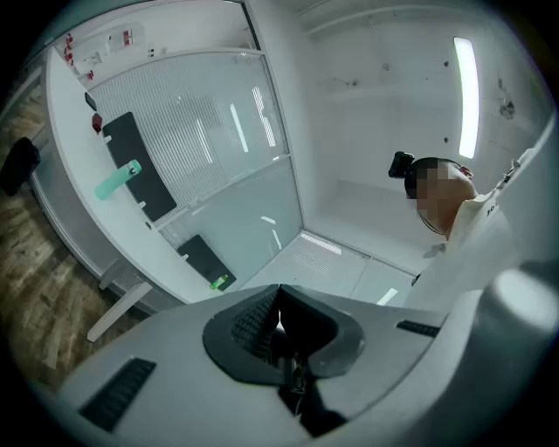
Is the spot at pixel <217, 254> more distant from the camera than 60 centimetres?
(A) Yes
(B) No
A
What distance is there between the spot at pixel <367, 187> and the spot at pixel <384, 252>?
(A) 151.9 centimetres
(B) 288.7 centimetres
A
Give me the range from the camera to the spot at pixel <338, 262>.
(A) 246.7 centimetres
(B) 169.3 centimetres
B
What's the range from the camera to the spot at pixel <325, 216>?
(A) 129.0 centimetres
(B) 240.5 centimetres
B
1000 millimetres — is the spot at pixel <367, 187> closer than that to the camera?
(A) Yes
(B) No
B
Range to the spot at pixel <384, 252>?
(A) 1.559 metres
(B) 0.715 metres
A
